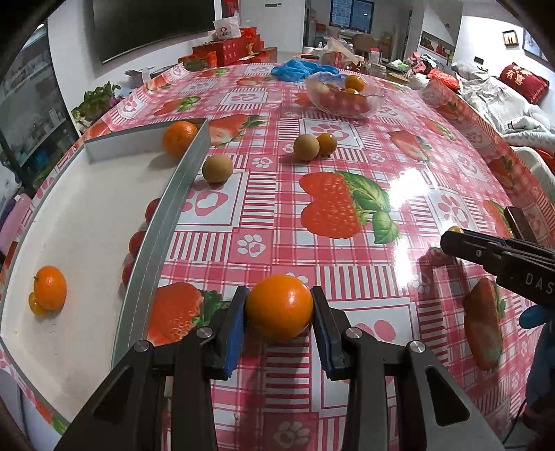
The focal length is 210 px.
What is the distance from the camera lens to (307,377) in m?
0.103

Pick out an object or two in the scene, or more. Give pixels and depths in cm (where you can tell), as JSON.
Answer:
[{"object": "glass bowl", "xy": [373, 103]}, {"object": "small orange", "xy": [327, 143], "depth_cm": 19.9}]

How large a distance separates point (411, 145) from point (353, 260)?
0.225 m

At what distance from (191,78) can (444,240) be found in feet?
2.123

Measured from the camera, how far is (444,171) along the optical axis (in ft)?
0.714

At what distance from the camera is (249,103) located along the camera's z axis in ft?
0.965

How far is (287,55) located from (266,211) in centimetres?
452.9

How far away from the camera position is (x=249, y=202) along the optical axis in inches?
6.79

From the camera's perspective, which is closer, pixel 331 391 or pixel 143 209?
pixel 331 391

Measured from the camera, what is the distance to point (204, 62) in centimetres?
135.1

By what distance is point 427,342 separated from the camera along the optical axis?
109 millimetres

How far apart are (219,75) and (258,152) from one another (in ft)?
1.358

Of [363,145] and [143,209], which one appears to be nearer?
[143,209]

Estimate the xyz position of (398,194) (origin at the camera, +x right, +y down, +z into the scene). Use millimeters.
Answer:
(118, -42, 185)

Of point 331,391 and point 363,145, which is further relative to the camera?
point 363,145

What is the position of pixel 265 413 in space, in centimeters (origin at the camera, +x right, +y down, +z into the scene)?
(-0.8, 9.9, 9.0)

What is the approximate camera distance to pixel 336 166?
204 mm

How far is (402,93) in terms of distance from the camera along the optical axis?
419 millimetres
